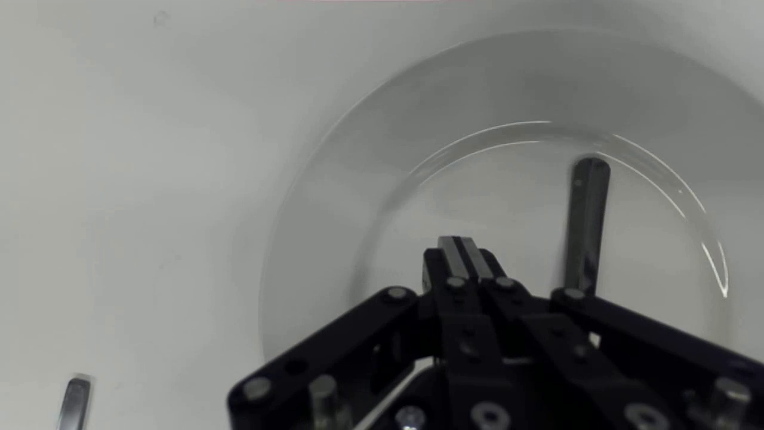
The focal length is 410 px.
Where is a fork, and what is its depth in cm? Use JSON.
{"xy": [587, 223], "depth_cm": 19.5}
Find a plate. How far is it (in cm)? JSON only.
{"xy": [317, 239], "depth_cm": 18.9}
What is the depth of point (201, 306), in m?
0.210
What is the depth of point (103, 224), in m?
0.210
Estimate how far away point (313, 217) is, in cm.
18.6
